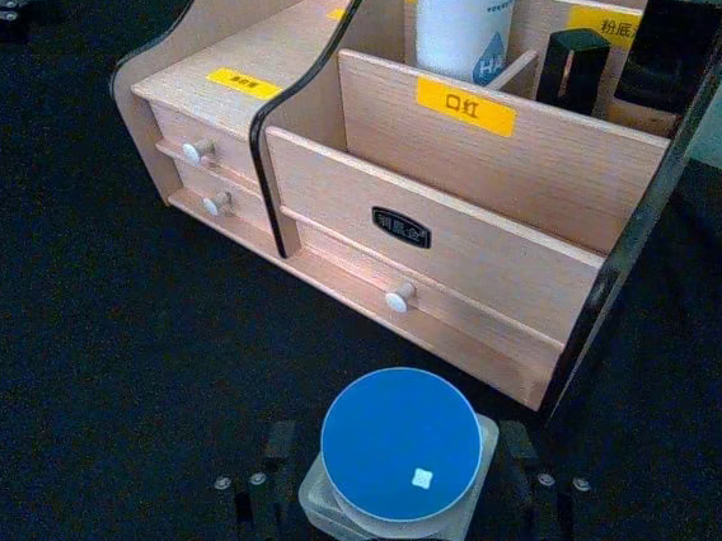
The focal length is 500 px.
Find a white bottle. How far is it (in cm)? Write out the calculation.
Location: (463, 8)
Endpoints: (417, 29), (509, 29)
Size in the image = 509 - 417 = 92 px
True size ≈ 4.1 cm
Distance from the camera = focal length * true size / size in the image = 500 * 4.1 / 92 = 22.3 cm
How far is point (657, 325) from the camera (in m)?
0.25
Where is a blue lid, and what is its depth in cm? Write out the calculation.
Location: (401, 436)
Endpoints: (322, 445), (481, 445)
Size in the image = 481 - 322 = 159 px
True size ≈ 5.2 cm
Distance from the camera = focal length * true size / size in the image = 500 * 5.2 / 159 = 16.4 cm
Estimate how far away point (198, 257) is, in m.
0.31
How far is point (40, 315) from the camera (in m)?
0.28
